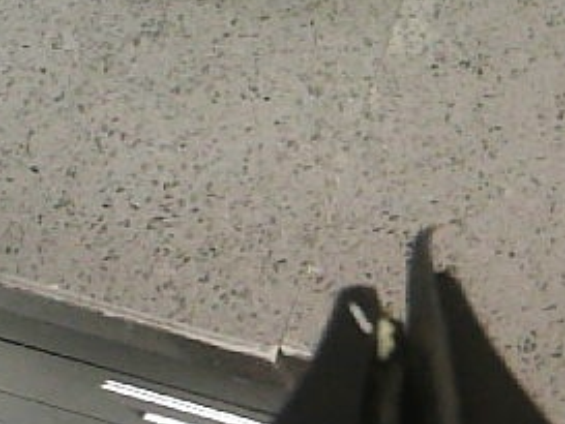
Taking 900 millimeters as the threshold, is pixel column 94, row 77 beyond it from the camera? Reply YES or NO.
NO
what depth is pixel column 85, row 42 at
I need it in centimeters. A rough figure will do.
37 centimeters
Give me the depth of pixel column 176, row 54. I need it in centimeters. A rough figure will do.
36 centimeters
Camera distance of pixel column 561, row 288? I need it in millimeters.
299 millimeters
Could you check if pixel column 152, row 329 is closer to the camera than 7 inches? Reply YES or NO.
NO
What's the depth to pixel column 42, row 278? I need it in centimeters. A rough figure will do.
33 centimeters
